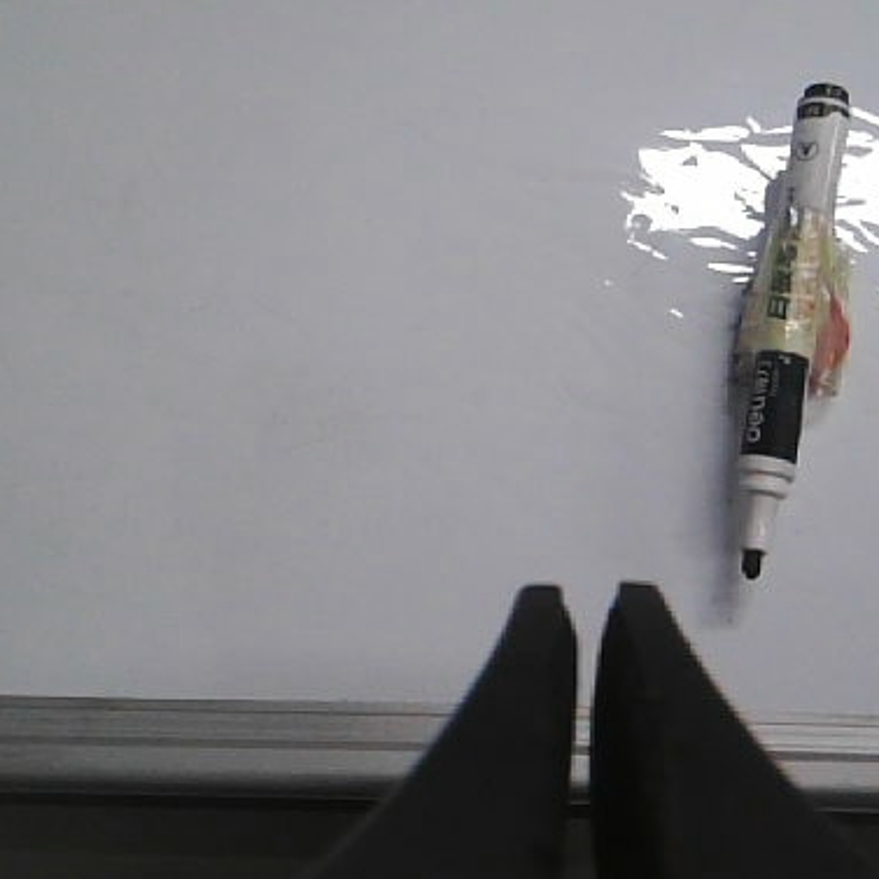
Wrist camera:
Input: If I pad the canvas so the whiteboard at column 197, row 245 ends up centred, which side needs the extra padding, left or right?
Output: left
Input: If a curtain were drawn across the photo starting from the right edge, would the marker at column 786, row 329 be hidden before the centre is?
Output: yes
